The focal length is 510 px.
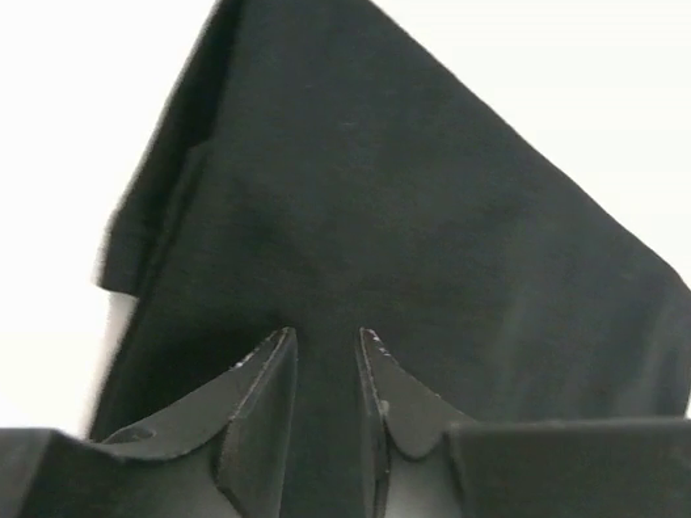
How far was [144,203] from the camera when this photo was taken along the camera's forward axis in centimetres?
13.8

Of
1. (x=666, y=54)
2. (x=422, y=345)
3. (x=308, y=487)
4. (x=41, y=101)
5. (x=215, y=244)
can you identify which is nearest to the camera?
(x=41, y=101)

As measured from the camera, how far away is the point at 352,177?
0.578ft

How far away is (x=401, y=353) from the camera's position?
19.5 centimetres

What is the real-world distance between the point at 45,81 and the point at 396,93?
4.45 inches

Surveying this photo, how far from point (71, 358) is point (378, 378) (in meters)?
0.08

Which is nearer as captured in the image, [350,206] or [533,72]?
[350,206]

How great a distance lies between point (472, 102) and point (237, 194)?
11.6 cm

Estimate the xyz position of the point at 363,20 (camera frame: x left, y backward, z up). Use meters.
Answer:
(-0.006, -0.178, 0.081)

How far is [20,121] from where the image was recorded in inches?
4.74

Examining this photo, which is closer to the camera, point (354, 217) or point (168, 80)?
point (168, 80)

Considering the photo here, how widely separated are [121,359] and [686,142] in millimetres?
414

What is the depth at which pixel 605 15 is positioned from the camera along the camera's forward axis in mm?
289

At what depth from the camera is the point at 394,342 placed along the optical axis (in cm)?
19.2

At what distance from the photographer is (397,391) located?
9.3cm

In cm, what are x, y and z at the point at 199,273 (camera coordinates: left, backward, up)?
(4.2, -14.7, -0.4)

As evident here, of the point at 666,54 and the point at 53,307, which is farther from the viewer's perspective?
the point at 666,54

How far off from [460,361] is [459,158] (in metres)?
0.08

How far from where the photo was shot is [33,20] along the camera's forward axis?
121mm

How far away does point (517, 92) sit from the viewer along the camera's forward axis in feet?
0.80

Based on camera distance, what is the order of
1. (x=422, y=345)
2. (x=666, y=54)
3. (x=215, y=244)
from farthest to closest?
(x=666, y=54) → (x=422, y=345) → (x=215, y=244)

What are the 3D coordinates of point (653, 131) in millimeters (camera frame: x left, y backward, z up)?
(-205, -345, 84)

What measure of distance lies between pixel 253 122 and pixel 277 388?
0.08 m
